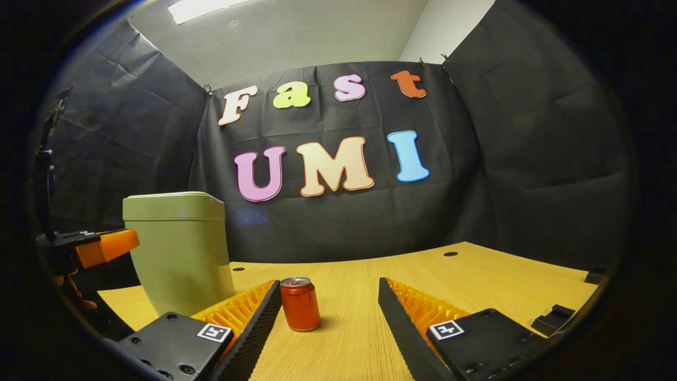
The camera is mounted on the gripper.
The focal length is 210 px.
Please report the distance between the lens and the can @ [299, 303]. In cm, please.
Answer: ~28.5 centimetres
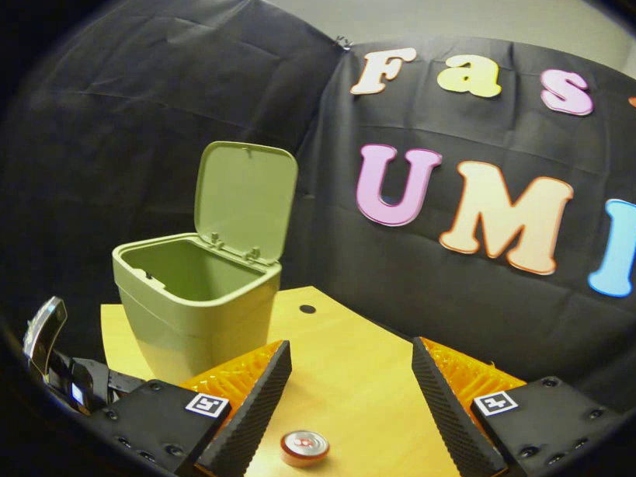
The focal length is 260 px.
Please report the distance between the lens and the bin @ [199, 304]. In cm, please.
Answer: ~21.9 centimetres
